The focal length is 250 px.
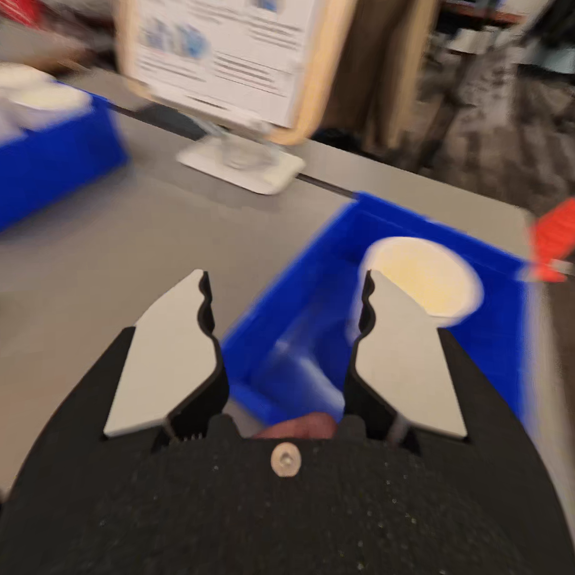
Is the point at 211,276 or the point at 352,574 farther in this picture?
the point at 211,276

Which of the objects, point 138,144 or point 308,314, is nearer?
point 308,314

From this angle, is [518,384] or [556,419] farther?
[556,419]

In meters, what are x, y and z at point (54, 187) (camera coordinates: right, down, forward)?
(-0.378, -0.161, 0.405)

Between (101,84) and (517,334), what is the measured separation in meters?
1.079

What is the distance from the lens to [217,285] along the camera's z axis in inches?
13.75

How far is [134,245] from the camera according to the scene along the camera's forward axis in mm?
379

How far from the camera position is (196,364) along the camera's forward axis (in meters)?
0.073

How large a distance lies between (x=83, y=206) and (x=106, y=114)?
0.162m

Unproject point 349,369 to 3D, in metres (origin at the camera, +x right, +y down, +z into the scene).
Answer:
(0.018, 0.024, 0.073)

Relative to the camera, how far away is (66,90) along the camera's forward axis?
40.6 centimetres

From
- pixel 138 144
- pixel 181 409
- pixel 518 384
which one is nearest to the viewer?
pixel 181 409

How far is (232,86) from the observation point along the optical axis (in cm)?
36.3

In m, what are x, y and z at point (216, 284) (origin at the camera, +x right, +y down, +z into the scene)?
(-0.099, -0.004, 0.350)

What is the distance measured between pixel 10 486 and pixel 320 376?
11.45 inches

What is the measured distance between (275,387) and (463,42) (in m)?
5.763

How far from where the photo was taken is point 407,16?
3.413ft

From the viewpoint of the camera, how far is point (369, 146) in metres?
1.428

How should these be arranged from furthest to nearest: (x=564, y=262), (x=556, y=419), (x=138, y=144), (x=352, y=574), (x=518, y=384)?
(x=564, y=262)
(x=138, y=144)
(x=556, y=419)
(x=518, y=384)
(x=352, y=574)

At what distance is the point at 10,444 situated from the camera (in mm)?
229

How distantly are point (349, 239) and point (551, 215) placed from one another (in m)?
1.574

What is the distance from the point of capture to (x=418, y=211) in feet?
1.616

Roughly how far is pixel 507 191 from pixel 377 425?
2687mm
